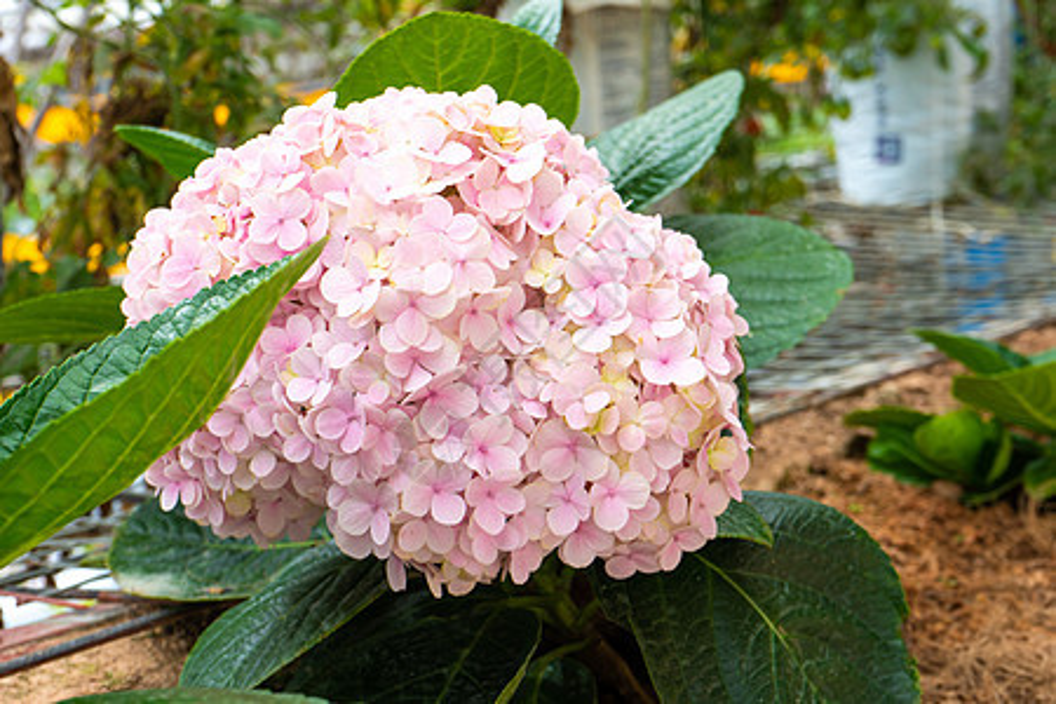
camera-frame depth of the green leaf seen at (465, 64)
around 60.4 centimeters
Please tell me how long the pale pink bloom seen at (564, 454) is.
around 2.3 centimeters
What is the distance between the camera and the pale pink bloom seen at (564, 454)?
around 48.1 centimeters
